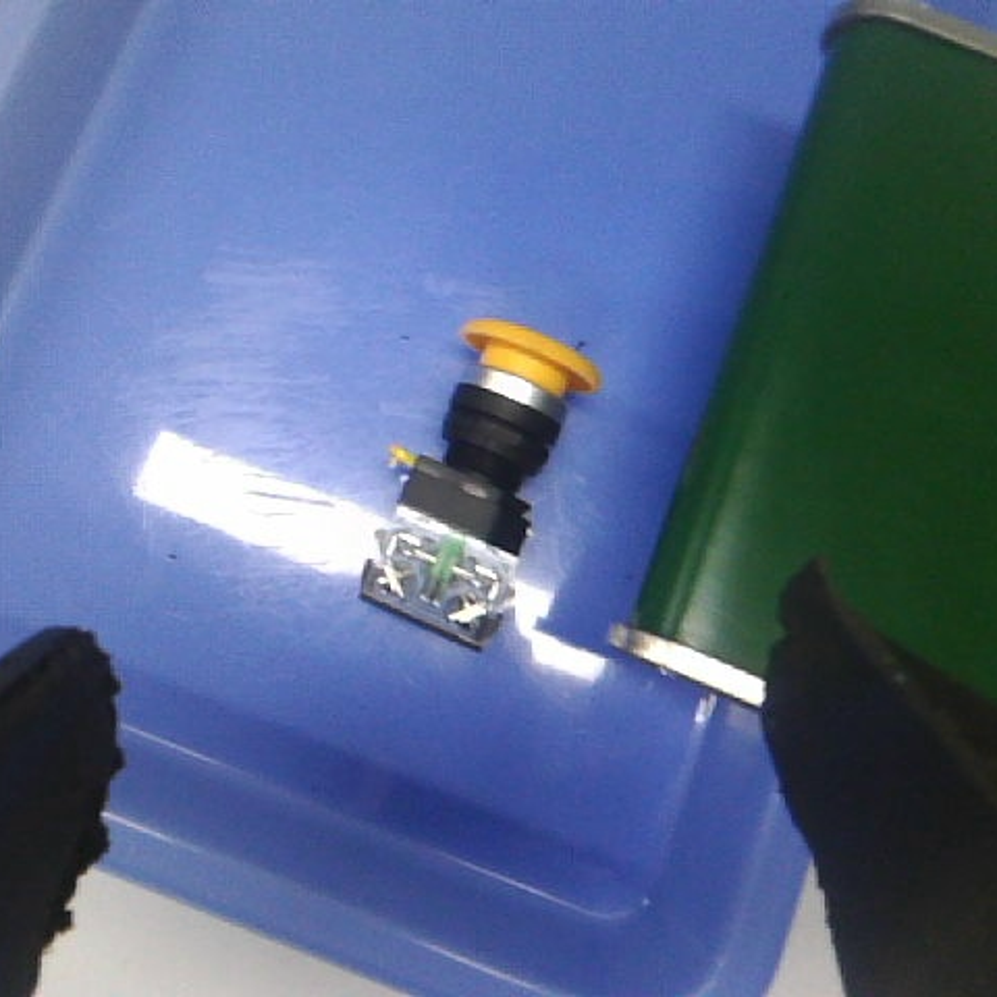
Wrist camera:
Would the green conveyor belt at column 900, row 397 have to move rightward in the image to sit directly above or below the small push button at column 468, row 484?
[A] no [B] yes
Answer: A
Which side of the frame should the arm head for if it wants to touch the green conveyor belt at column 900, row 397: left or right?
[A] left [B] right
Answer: B
